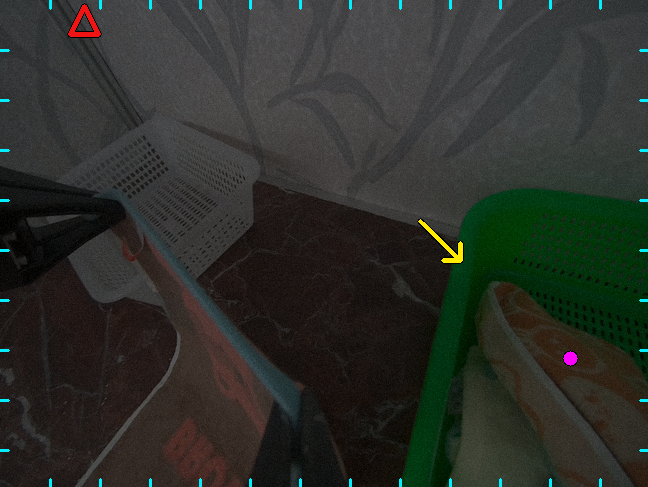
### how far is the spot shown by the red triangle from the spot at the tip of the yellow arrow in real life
0.778 m.

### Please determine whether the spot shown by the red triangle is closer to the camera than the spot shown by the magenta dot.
Nope.

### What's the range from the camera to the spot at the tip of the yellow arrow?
0.272 m.

